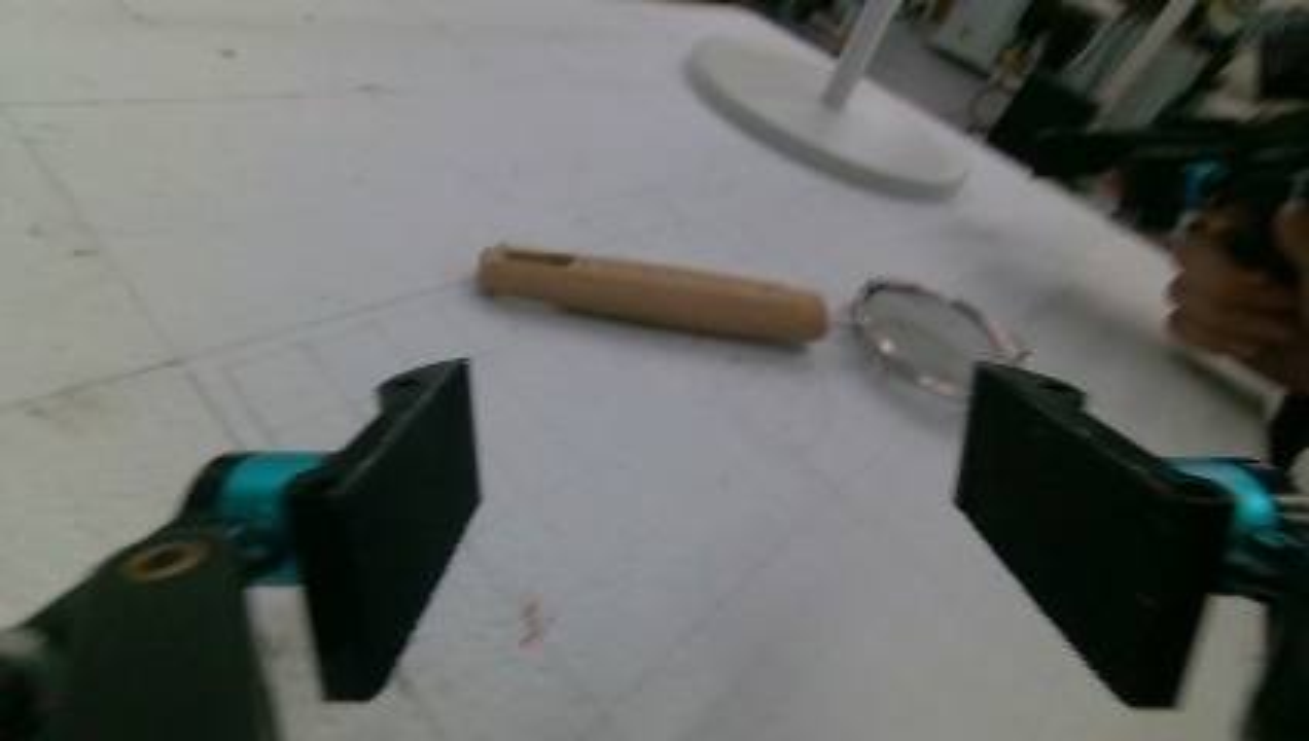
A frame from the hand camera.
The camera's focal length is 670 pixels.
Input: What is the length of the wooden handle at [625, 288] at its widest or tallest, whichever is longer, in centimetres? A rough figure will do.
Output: I'd put the wooden handle at [625, 288] at 12 centimetres.
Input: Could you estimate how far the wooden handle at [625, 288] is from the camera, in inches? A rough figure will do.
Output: Its depth is about 9 inches.
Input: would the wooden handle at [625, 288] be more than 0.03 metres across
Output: Nope
